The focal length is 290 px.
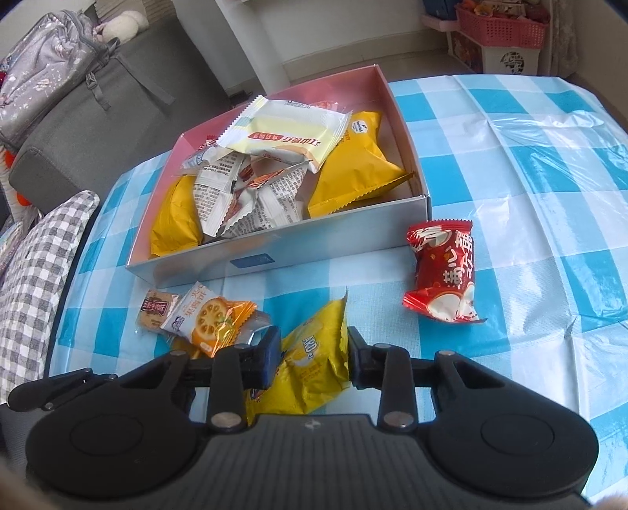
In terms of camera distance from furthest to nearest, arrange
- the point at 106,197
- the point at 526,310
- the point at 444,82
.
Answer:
the point at 106,197 → the point at 444,82 → the point at 526,310

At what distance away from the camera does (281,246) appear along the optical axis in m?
0.19

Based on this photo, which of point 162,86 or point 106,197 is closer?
point 106,197

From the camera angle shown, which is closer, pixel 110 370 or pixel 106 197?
pixel 110 370

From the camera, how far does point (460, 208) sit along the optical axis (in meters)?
0.19

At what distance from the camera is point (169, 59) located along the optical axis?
65.6 cm

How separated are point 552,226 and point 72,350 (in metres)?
0.51

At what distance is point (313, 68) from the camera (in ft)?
3.36

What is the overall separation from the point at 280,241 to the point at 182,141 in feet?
0.79

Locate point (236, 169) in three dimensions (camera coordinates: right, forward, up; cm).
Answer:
(-5.8, 21.0, 7.4)

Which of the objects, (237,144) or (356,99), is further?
(356,99)

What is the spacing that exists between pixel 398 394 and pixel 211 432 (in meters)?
0.05

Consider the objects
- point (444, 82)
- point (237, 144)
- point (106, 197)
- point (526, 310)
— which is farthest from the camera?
point (106, 197)

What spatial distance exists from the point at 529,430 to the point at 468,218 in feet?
0.56

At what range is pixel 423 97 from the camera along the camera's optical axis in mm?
267

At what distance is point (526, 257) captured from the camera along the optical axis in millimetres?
157

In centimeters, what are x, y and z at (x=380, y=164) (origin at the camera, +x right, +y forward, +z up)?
(4.5, 18.1, 6.8)

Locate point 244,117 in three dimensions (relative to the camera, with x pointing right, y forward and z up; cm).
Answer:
(-5.3, 20.8, 11.9)

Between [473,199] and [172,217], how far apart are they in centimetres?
24.3

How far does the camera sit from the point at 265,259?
0.679 ft

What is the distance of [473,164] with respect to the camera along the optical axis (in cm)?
20.5

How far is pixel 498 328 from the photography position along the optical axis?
0.15m

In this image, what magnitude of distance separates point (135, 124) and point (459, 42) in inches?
43.29
